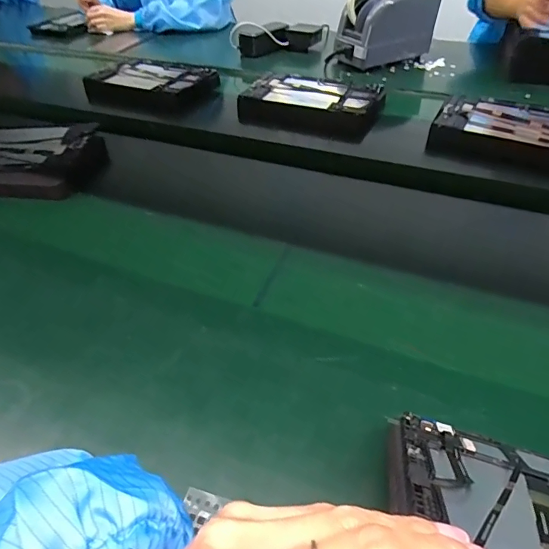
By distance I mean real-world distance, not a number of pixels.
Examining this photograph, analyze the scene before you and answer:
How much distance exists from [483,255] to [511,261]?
0.065 metres

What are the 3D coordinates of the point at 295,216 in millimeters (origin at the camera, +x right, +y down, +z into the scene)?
(56, -153, 1125)

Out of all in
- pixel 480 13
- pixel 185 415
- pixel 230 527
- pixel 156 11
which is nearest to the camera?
pixel 230 527

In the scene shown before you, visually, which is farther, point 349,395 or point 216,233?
point 216,233

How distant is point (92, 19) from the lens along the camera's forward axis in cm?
114.0

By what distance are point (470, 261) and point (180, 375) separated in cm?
89.3

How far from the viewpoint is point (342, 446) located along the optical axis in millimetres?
334

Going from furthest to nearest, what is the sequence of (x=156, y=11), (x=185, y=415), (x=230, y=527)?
1. (x=156, y=11)
2. (x=185, y=415)
3. (x=230, y=527)

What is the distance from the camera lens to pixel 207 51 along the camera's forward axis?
3.759 ft

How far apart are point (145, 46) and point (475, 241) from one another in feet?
3.242

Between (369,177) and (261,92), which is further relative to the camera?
(369,177)

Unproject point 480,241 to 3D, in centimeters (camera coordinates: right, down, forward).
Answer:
(50.4, -8.0, 104.6)

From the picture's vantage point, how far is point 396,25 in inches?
35.02

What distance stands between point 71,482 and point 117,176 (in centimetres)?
67.8

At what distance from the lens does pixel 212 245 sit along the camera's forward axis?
0.744 metres

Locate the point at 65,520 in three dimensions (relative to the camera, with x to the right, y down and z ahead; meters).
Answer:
(-0.074, 0.087, 0.150)

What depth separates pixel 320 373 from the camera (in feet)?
1.219

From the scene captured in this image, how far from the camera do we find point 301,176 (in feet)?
3.591

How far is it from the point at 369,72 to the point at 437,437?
2.678 feet

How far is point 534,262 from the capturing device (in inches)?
40.16

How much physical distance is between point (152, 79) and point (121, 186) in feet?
0.842

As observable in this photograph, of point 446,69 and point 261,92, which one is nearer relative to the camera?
point 261,92

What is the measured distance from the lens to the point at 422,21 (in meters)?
0.912
